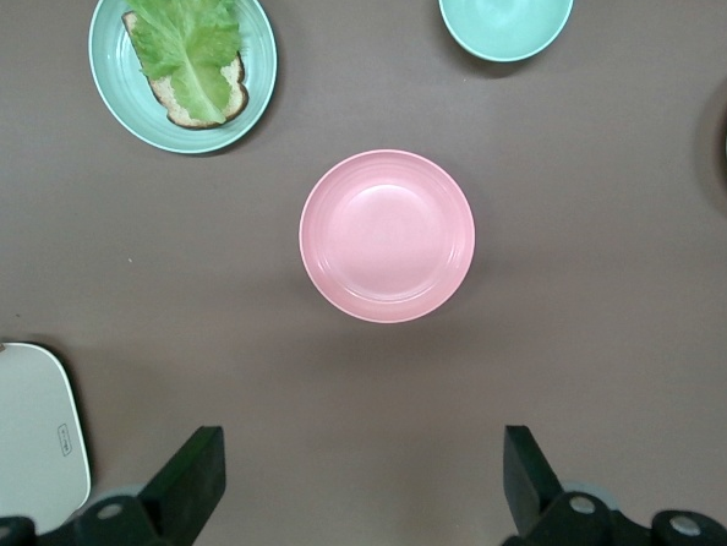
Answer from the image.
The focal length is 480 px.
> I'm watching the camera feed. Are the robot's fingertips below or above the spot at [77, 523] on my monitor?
Above.
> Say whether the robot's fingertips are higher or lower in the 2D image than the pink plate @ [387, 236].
Lower.
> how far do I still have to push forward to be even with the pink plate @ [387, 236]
Approx. 0.401 meters.
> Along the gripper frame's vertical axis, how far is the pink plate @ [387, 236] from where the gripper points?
0.052 meters up.
